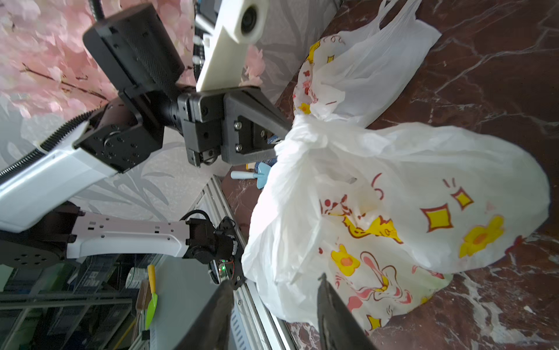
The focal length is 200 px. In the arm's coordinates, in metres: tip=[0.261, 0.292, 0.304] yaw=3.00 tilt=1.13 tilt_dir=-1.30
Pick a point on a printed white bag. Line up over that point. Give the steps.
Printed white bag: pixel (389, 208)
Going straight down, the gripper lands at: (375, 293)
Error right in the image ≈ 0.044 m
Error up in the image ≈ 0.055 m
Image right, in the arm's axes = (cos(yaw), sin(yaw)) = (cos(3.00), sin(3.00)) = (-0.990, 0.141)
Image up, in the arm's axes = (-sin(yaw), cos(yaw)) = (-0.141, -0.990)
Move = error right · image right + error up · image up = 0.044 · (-0.990, 0.141) + 0.055 · (-0.141, -0.990) = (-0.051, -0.048) m
New position = tip + move = (0.261, 0.292) + (-0.051, -0.048) = (0.210, 0.244) m
Distance to move = √((-0.051)² + (-0.048)²) = 0.070 m
Lined up before the move (within 0.02 m)? 0.070 ≥ 0.02, so no
